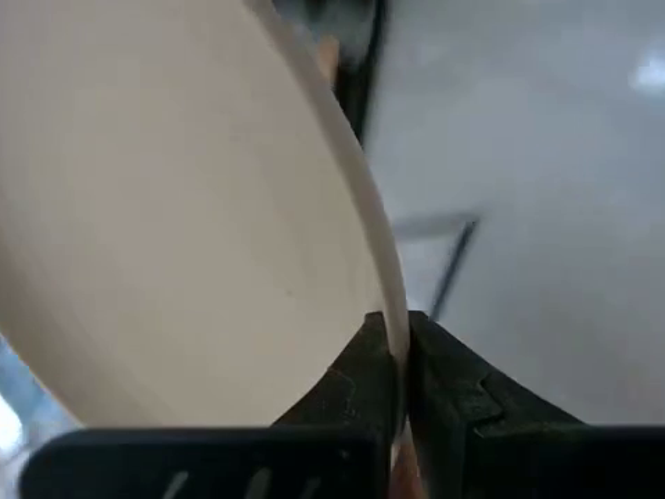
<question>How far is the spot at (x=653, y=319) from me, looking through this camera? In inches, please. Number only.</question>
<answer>9.5</answer>
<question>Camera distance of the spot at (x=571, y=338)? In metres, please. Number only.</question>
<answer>0.294</answer>
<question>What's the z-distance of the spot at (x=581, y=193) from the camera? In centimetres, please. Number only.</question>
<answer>27.0</answer>
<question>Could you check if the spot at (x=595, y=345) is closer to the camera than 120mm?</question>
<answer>No</answer>
